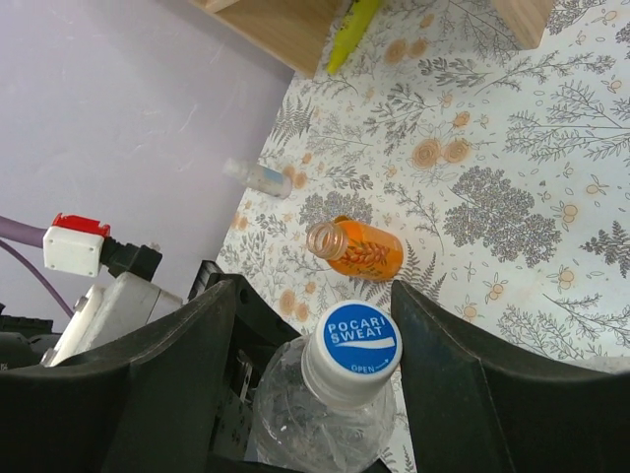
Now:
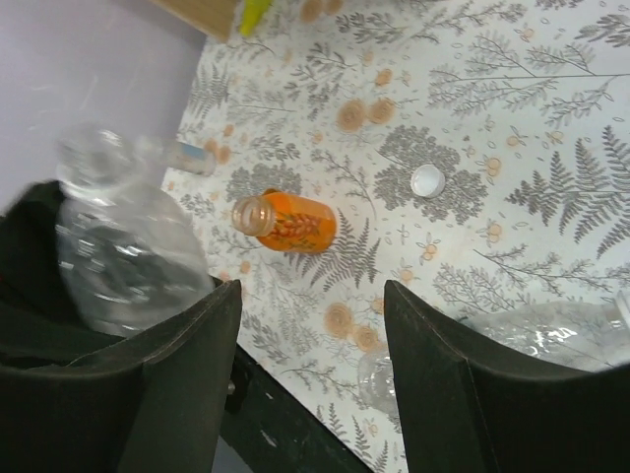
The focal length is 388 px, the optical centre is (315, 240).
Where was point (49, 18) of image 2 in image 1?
[166, 55]
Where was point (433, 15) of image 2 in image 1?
[516, 63]
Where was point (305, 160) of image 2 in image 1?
[378, 191]
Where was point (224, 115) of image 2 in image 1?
[304, 144]
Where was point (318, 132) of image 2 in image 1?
[393, 166]
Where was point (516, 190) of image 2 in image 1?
[593, 239]
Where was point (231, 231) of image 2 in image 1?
[301, 251]
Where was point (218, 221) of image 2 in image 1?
[289, 241]
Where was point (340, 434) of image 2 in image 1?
[388, 463]
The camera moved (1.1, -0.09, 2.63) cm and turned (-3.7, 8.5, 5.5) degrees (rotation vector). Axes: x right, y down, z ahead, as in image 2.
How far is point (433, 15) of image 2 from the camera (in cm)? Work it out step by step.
Same point in image 1: (516, 63)
Lens distortion: small
Without the rotation = (516, 63) rotated by (3.7, -8.5, -5.5) degrees = (435, 28)
Shift in y = 28 - 15 = 13 px
Pixels from centre = 28 - 240 = -212 px
Depth = (focal length * move down - pixels from centre * move ahead) / shift = (388 * (-0.09) - (-212) * 2.63) / 13 = (-34.92 - (-557.56)) / 13 = 522.64 / 13 = 40.2 cm
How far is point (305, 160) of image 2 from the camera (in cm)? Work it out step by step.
Same point in image 1: (378, 191)
Lens distortion: small
Without the rotation = (378, 191) rotated by (3.7, -8.5, -5.5) degrees = (314, 163)
Shift in x = 314 - 305 = 9 px, too small to triangulate
Estimated depth: about 49.4 cm
